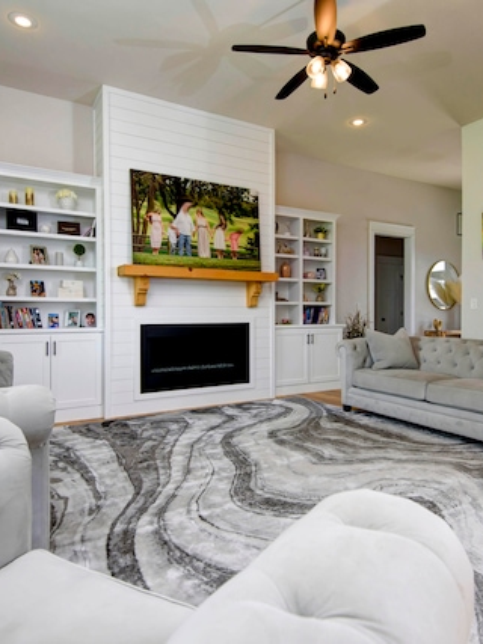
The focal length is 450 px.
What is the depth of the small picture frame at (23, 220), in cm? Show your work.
Edge pixels: (5, 219), (37, 221)
Real size: about 30.0 cm
Size in the image = sqrt((37 - 5)^2 + (221 - 219)^2) = 32 px
Distance from the camera = focal length * real size / size in the image = 450 * 30.0 / 32 = 421.9 cm
